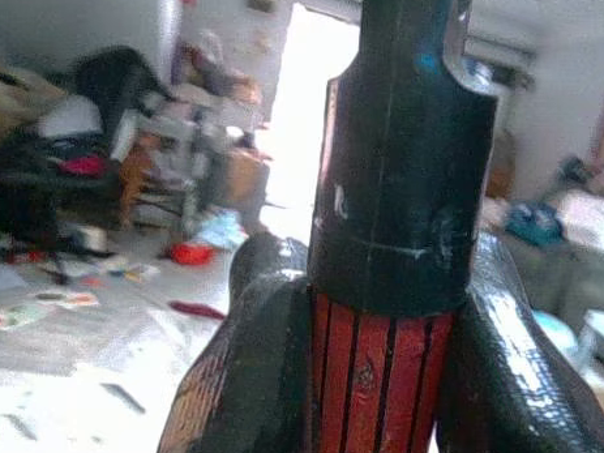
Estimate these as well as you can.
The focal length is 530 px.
<question>what's the real distance the surface at (377, 161) to the black collar at (401, 242)</question>
<answer>10 millimetres</answer>
